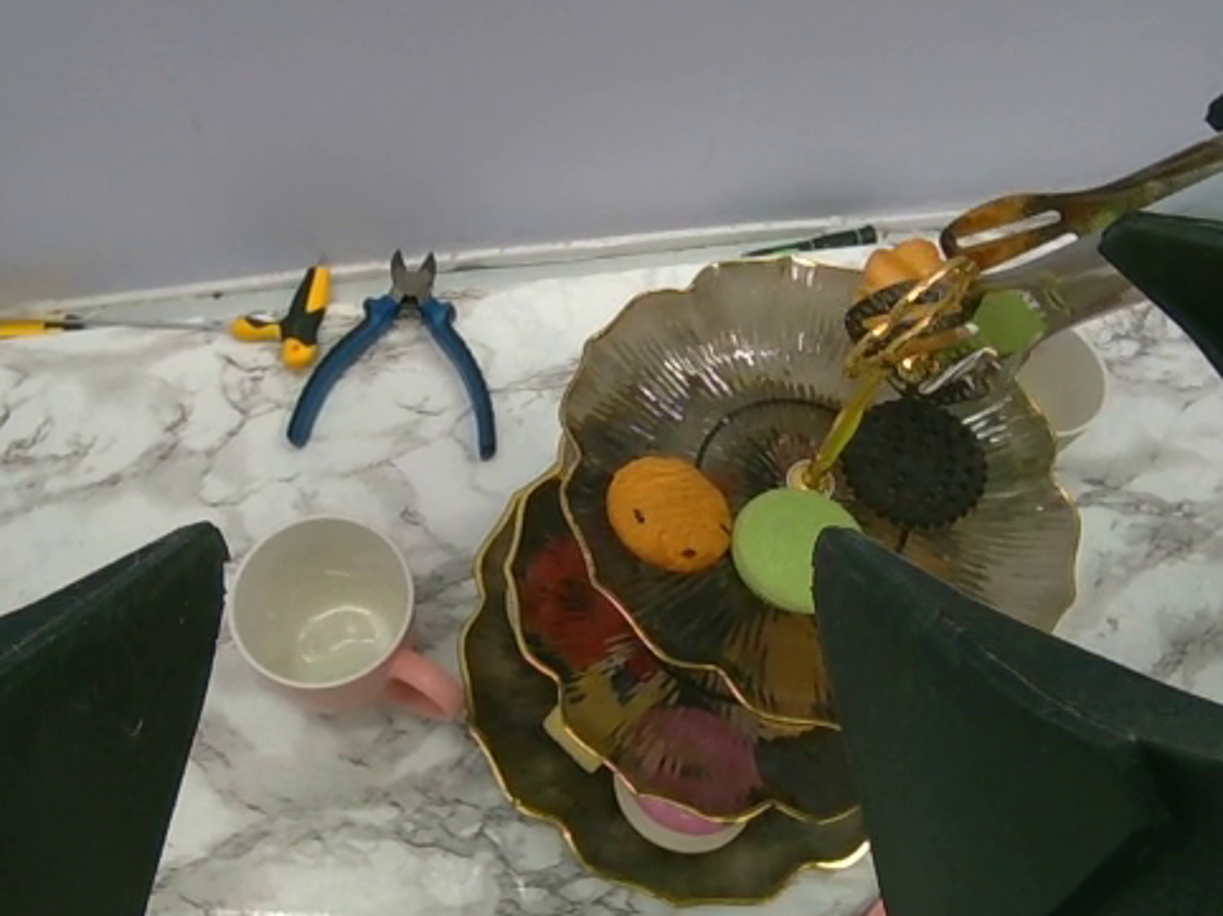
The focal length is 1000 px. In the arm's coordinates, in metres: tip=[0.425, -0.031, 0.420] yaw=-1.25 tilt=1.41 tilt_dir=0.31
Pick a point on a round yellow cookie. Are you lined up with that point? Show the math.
Round yellow cookie: pixel (668, 511)
Spot straight below the gripper: (477, 874)
Gap right in the image: about 0.054 m
Gap up in the image: about 0.079 m
Image right, in the arm's axes = (cos(yaw), sin(yaw)) = (cos(-1.25), sin(-1.25)) = (0.315, -0.949)
Image up, in the arm's axes = (-sin(yaw), cos(yaw)) = (0.949, 0.315)
Move = gap right * image right + gap up * image up = 0.054 * (0.315, -0.949) + 0.079 * (0.949, 0.315) = (0.092, -0.026) m
Goal = tip + move = (0.425, -0.031) + (0.092, -0.026) = (0.517, -0.057) m
Distance to move = sqrt(0.092^2 + (-0.026)^2) = 0.096 m
Lined up (within 0.02 m)? 0.096 >= 0.02, so no
